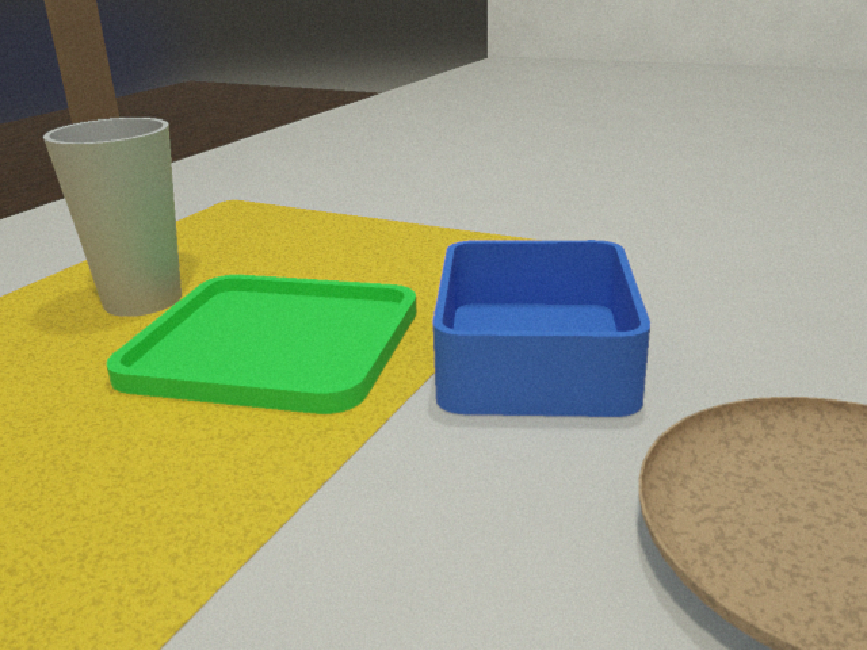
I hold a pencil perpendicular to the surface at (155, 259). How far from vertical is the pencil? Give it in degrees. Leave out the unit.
85

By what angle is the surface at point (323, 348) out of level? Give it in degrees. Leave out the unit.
0

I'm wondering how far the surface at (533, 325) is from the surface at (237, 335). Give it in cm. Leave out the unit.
17

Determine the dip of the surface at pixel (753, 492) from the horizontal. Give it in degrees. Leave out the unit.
0

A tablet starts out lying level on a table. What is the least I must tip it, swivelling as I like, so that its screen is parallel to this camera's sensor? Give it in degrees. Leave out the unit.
64

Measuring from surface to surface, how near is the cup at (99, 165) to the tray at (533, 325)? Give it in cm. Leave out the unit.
17

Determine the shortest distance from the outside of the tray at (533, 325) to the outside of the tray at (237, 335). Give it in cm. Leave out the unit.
2

